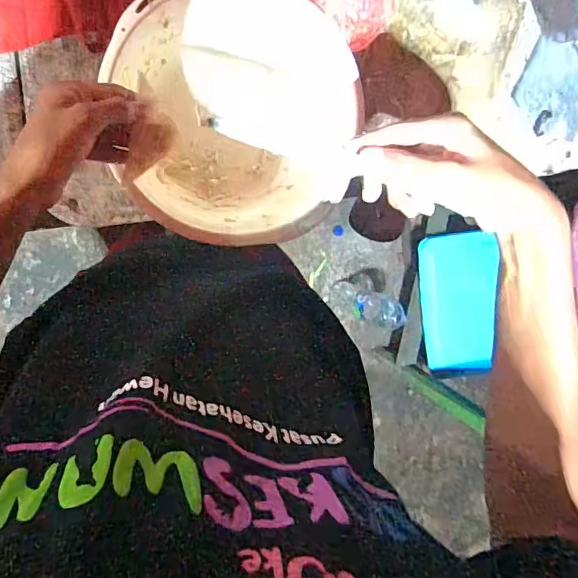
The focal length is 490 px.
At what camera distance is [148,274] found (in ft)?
1.47

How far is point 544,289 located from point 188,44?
0.40 m

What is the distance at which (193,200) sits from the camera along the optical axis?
19.79 inches

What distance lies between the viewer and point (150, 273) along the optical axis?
0.45m

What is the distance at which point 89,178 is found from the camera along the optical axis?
0.49m

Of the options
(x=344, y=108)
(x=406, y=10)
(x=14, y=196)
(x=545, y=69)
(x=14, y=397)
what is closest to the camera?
(x=14, y=196)

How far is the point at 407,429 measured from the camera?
1.71m

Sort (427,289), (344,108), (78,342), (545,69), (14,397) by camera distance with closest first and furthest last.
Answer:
(14,397)
(78,342)
(344,108)
(545,69)
(427,289)

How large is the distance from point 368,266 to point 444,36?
1047mm

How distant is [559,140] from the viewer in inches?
25.70

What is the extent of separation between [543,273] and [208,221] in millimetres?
273

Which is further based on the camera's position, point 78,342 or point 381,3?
point 381,3

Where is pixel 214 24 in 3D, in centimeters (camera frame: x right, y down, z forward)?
(-8.0, -28.2, 47.1)

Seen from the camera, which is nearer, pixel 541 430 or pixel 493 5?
pixel 541 430

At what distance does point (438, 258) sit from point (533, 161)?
2.429 feet

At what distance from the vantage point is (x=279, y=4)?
0.47 m

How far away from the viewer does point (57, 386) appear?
38.8 cm

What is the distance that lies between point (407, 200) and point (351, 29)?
20.5 centimetres

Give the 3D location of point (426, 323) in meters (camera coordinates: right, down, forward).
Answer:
(0.361, 0.076, 1.457)

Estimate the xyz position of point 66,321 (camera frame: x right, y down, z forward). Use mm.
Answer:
(-192, 26, 400)

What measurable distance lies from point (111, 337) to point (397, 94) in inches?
16.41

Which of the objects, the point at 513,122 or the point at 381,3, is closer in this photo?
the point at 381,3

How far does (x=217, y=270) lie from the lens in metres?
0.47
